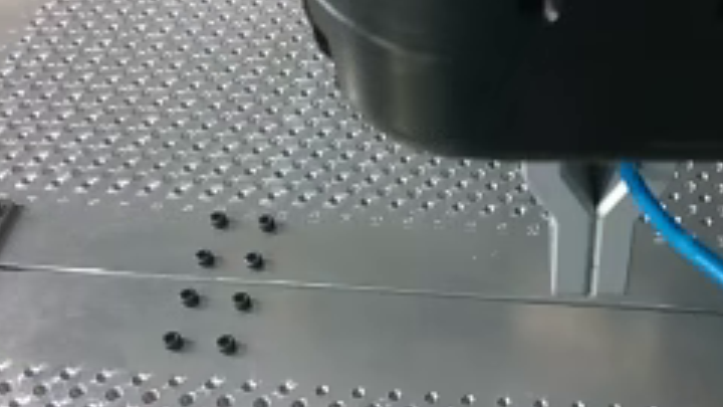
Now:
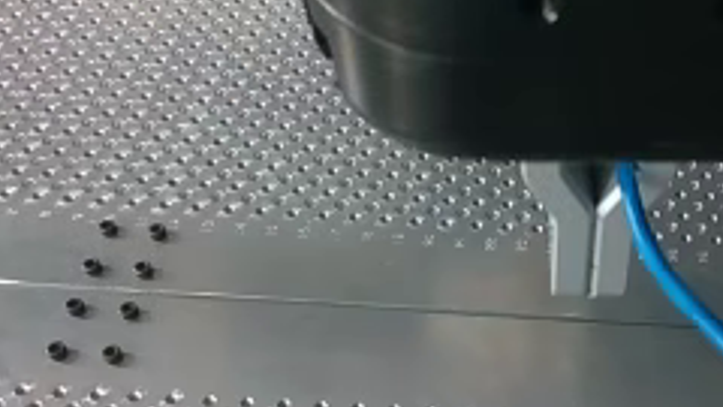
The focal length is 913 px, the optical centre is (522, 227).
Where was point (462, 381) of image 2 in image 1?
[572, 373]
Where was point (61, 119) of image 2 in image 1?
[170, 112]
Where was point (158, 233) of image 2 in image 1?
[267, 224]
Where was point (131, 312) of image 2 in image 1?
[243, 302]
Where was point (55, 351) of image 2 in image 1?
[171, 341]
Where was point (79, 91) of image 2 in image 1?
[186, 85]
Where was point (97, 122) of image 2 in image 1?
[205, 115]
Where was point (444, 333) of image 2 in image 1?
[552, 324]
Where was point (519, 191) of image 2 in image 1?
hidden
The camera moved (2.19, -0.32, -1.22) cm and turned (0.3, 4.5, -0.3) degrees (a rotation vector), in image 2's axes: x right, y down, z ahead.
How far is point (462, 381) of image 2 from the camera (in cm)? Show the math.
In image 1: (572, 373)
Lens distortion: small
Without the rotation = (572, 373) rotated by (-0.3, -4.5, 0.3) degrees = (499, 378)
Shift in x = 499 - 462 = 37 px
Pixels from centre = 499 - 522 = -23 px
Depth = (focal length × move right - pixels from centre × move ahead) / shift = (913 × 2.19 - (-23) × (-1.22)) / 37 = (1999.47 - 28.06) / 37 = 1971.41 / 37 = 53.3 cm
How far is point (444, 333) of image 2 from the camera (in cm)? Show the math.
In image 1: (552, 324)
Lens distortion: small
Without the rotation = (552, 324) rotated by (-0.3, -4.5, 0.3) degrees = (480, 329)
Shift in x = 480 - 444 = 36 px
Pixels from centre = 480 - 522 = -42 px
Depth = (focal length × move right - pixels from centre × move ahead) / shift = (913 × 2.19 - (-42) × (-1.22)) / 36 = (1999.47 - 51.24) / 36 = 1948.23 / 36 = 54.1 cm
